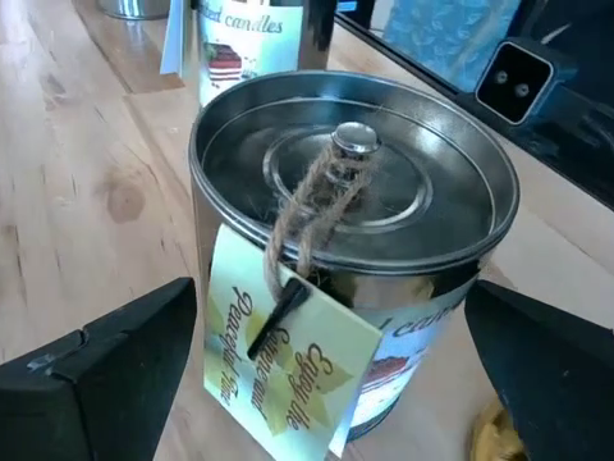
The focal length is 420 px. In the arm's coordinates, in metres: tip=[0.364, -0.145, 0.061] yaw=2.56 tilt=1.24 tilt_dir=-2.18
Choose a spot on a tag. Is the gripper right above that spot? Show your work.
Tag: pixel (288, 392)
Spot straight below the gripper: (333, 306)
Error right in the image: about -0.011 m
Error up in the image: about -0.024 m
Image right, in the arm's axes = (cos(yaw), sin(yaw)) = (cos(2.56), sin(2.56)) = (-0.836, 0.549)
Image up, in the arm's axes = (-sin(yaw), cos(yaw)) = (-0.549, -0.836)
Move = error right * image right + error up * image up = -0.011 * (-0.836, 0.549) + (-0.024) * (-0.549, -0.836) = (0.022, 0.014) m
Target = tip + move = (0.364, -0.145) + (0.022, 0.014) = (0.386, -0.131) m
Length of the move = sqrt(0.022^2 + 0.014^2) = 0.026 m
Lined up (within 0.02 m)? 0.026 >= 0.02, so no
